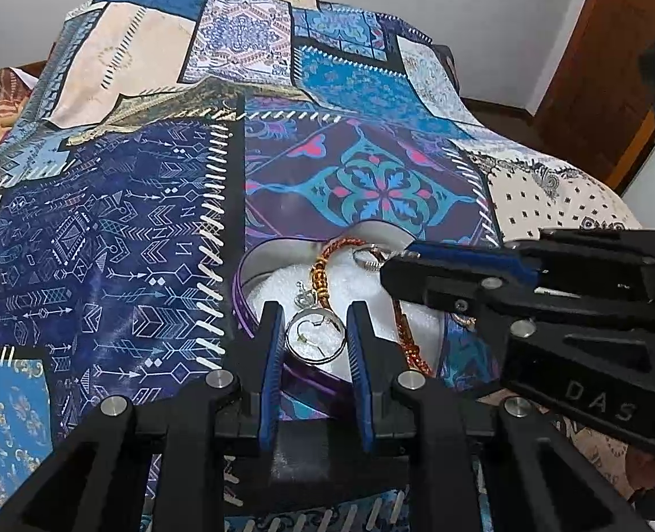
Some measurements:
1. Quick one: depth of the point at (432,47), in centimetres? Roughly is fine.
66
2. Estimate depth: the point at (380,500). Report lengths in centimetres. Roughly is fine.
12
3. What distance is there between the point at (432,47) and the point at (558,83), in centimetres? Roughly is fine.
157
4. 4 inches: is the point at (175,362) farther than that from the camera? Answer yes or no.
yes
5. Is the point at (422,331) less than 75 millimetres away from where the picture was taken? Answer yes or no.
no
